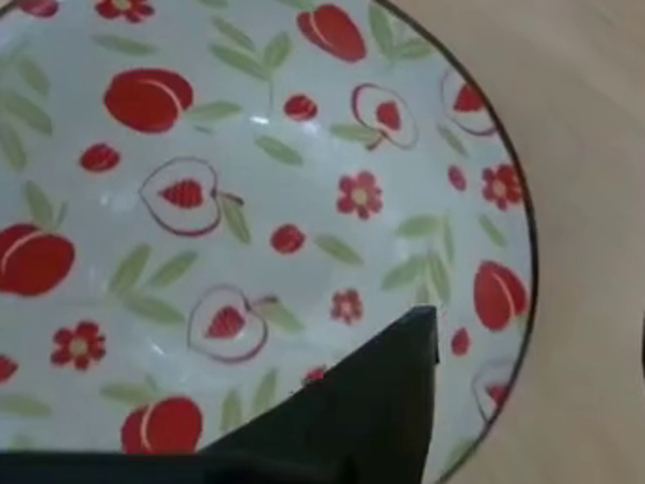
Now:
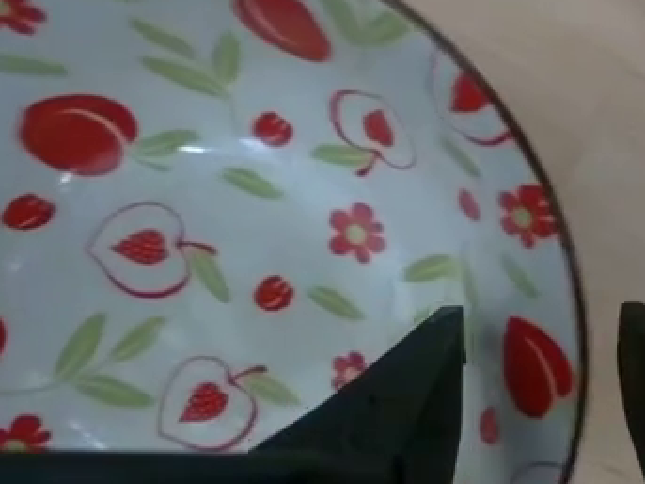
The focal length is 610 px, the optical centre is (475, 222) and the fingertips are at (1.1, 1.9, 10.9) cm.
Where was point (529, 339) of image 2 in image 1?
[496, 275]
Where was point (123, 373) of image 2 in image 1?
[161, 294]
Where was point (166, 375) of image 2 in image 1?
[195, 299]
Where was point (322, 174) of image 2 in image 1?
[337, 146]
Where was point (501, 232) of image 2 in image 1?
[481, 198]
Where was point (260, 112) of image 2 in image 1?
[293, 93]
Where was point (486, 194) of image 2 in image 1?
[471, 170]
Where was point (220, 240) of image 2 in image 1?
[248, 193]
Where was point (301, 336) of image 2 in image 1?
[307, 275]
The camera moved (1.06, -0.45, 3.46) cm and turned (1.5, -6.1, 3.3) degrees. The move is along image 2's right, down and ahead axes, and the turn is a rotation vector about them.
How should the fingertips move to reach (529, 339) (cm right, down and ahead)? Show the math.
Match in image 1: (496, 275)
Lens distortion: small
Without the rotation = (496, 275) rotated by (-1.5, 6.1, -3.3) degrees = (565, 289)
Disparity in y = 289 − 339 = -50 px
Pixels from centre = 289 − 222 = 67 px
Depth = (focal length × move down − pixels from centre × move ahead) ÷ disparity = (610 × (-0.45) − 67 × 3.46) ÷ (-50) = (-274.5 − 231.82) ÷ (-50) = -506.32 ÷ (-50) = 10.1 cm
Right of the camera = (x − centre x) × depth ÷ focal length = (529 − 475) × 10.1 ÷ 610 = 0.9 cm
Down from the camera = (y − centre y) × depth ÷ focal length = (339 − 222) × 10.1 ÷ 610 = 1.9 cm
Offset = (right, down, depth) − fingertips = (0.9, 1.9, 10.1) − (1.1, 1.9, 10.9) = (-0.2, 0.0, -0.8) cm
Between the fingers? yes
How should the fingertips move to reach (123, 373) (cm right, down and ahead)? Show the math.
Match in image 1: (161, 294)
Lens distortion: small
Without the rotation = (161, 294) rotated by (-1.5, 6.1, -3.3) degrees = (243, 322)
Disparity in x = 243 − 123 = 120 px
Pixels from centre = 243 − 475 = -232 px
Depth = (focal length × move right − pixels from centre × move ahead) ÷ disparity = (610 × 1.06 − (-232) × 3.46) ÷ 120 = (646.6 − (-802.72)) ÷ 120 = 1449.32 ÷ 120 = 12.1 cm
Right of the camera = (x − centre x) × depth ÷ focal length = (123 − 475) × 12.1 ÷ 610 = -7.0 cm
Down from the camera = (y − centre y) × depth ÷ focal length = (373 − 222) × 12.1 ÷ 610 = 3.0 cm
Offset = (right, down, depth) − fingertips = (-7.0, 3.0, 12.1) − (1.1, 1.9, 10.9) = (-8.1, 1.1, 1.2) cm
Between the fingers? no
